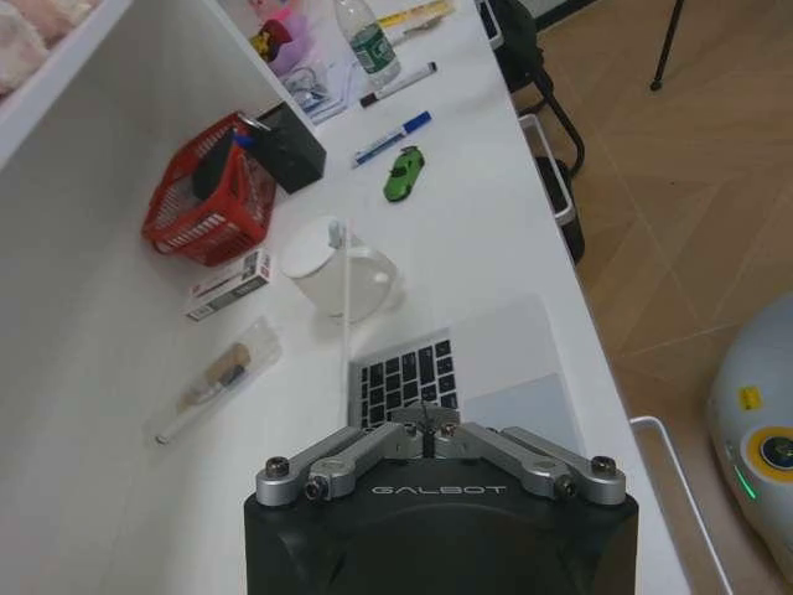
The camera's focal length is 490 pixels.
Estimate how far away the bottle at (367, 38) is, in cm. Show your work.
Real span: about 5.7 cm
Edges: (352, 47), (382, 30)
Span in pixels = sqrt((382 - 352)^2 + (47 - 30)^2) = 34 px
Distance from the camera = focal length * real span / span in pixels = 490 * 5.7 / 34 = 82.1 cm
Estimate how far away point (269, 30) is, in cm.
116.3
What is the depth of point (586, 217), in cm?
142.5
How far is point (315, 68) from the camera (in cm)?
104.7
